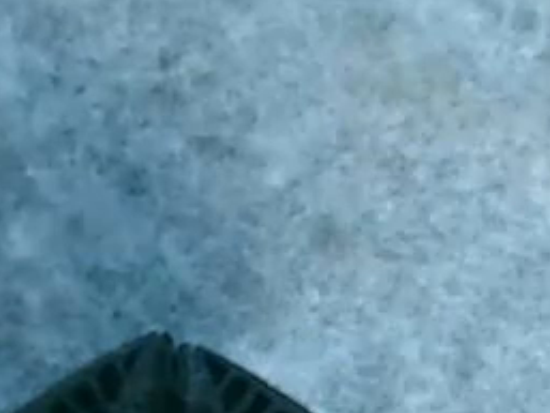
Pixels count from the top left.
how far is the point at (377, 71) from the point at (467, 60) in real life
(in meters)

0.013

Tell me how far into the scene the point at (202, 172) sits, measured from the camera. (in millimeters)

127

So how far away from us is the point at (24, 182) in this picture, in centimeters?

12.3

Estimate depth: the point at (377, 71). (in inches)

5.1

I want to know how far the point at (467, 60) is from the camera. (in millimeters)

132

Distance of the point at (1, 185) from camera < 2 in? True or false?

false

